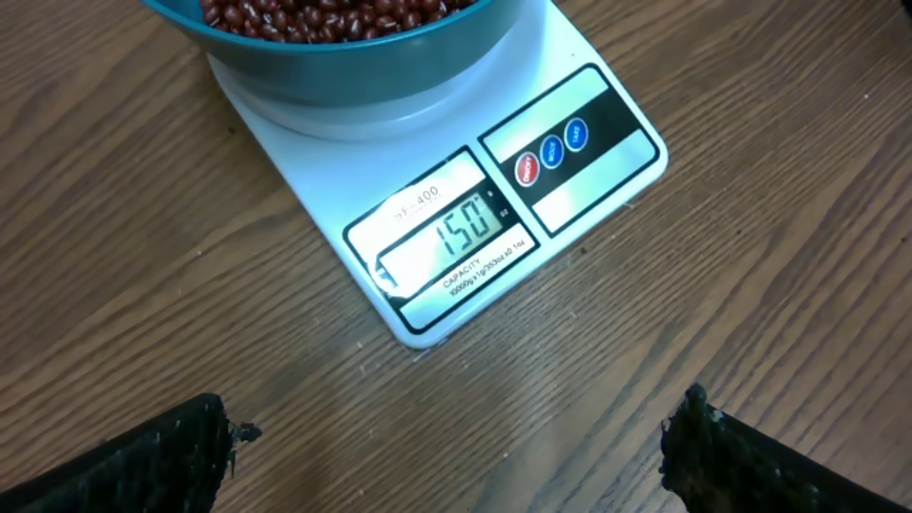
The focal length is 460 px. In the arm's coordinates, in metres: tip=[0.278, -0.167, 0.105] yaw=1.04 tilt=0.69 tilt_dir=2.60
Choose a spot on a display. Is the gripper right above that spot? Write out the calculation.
Display: pixel (466, 227)
Spot straight below the gripper: (452, 392)
Offset right in the picture ~ 0.005 m
Offset up in the picture ~ 0.071 m
Picture right, in the arm's axes = (cos(yaw), sin(yaw)) = (cos(1.04), sin(1.04)) = (0.506, 0.862)
Picture up, in the arm's axes = (-sin(yaw), cos(yaw)) = (-0.862, 0.506)
Move = offset right * picture right + offset up * picture up = 0.005 * (0.506, 0.862) + 0.071 * (-0.862, 0.506) = (-0.059, 0.040) m
Goal = tip + move = (0.278, -0.167) + (-0.059, 0.040) = (0.219, -0.127) m
Length of the move = sqrt((-0.059)**2 + 0.040**2) = 0.071 m
Lined up (within 0.02 m)? 0.071 >= 0.02, so no
